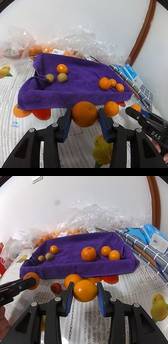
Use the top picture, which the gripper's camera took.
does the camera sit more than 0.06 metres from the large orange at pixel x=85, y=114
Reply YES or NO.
YES

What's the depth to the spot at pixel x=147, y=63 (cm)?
52.0 centimetres

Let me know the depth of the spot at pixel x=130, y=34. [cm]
50.3 centimetres

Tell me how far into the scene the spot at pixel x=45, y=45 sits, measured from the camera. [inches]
13.1 inches

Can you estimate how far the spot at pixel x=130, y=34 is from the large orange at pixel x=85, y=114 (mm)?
742 millimetres

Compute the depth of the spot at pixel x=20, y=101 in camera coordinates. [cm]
10.8 centimetres

